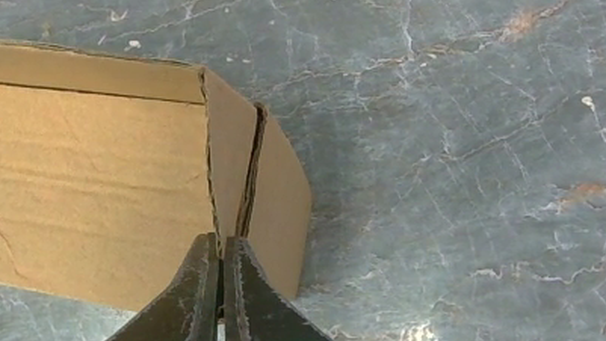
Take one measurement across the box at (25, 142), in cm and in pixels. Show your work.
Real span ~ 6.8 cm
Edge pixels: (8, 284), (38, 46)
Span in pixels = sqrt((38 - 8)**2 + (284 - 46)**2) = 240 px
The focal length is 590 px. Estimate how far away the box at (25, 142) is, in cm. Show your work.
Distance = focal length * real span / span in pixels = 590 * 6.8 / 240 = 16.7 cm
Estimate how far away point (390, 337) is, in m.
0.315
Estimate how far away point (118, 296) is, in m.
0.161
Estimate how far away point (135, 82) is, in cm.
16.5
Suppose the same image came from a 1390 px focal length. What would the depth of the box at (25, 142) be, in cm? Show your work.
Distance = focal length * real span / span in pixels = 1390 * 6.8 / 240 = 39.4 cm
